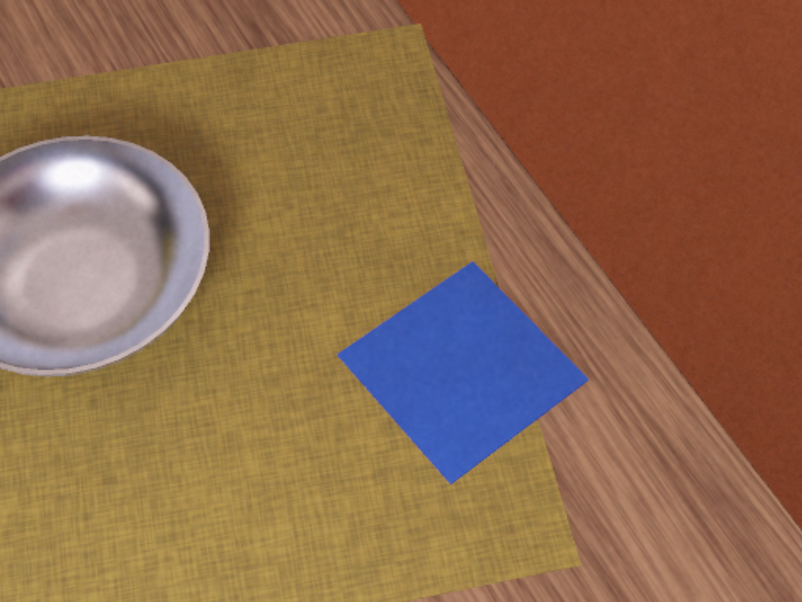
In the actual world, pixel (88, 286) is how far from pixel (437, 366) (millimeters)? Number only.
226
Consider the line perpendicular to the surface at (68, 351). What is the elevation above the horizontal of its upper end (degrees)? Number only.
62
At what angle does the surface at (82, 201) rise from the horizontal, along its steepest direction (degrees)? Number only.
31
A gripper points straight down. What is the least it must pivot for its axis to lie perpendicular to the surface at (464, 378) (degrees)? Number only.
0
